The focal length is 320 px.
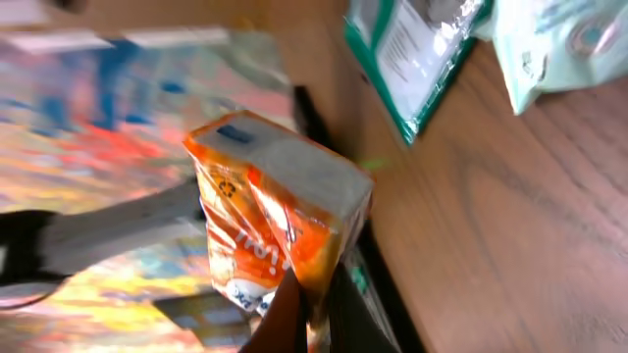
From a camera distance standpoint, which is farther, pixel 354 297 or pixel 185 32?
pixel 185 32

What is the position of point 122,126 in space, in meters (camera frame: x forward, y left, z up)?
(0.942, 0.563, 0.144)

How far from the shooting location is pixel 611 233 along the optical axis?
0.118 meters

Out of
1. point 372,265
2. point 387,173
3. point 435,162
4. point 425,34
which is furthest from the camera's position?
point 372,265

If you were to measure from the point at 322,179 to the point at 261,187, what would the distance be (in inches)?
0.63

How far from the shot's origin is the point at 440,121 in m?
0.204

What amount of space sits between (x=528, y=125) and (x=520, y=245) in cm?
6.1

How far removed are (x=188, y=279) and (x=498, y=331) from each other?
193.7cm

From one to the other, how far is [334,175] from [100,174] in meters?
1.196

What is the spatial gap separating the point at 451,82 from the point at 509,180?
67mm

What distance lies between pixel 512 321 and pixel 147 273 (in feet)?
6.075

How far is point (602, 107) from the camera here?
114 mm

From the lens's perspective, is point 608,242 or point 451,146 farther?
point 451,146

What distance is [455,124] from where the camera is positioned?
0.624 ft

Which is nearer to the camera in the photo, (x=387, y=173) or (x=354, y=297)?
(x=354, y=297)

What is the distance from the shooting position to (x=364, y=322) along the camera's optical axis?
0.213ft

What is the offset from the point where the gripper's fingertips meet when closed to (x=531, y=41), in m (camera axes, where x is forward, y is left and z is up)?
(0.014, -0.076, 0.081)

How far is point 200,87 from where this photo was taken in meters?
0.912

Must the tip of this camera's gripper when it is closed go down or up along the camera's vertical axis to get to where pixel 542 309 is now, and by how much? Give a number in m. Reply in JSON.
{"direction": "down", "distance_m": 0.030}

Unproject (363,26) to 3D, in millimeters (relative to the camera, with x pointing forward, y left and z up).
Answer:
(253, -42, 118)

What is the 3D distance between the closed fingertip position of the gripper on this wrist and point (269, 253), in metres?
0.017

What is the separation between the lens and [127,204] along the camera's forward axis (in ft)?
1.230

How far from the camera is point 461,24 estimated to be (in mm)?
156

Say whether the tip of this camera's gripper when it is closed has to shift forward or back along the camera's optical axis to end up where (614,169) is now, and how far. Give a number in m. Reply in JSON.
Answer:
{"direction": "forward", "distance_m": 0.019}

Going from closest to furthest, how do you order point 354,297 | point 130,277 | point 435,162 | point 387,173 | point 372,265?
point 354,297 → point 435,162 → point 387,173 → point 372,265 → point 130,277

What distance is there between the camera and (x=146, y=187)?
116.2 centimetres

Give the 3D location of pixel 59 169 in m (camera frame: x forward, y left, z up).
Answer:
(0.980, 0.783, 0.019)
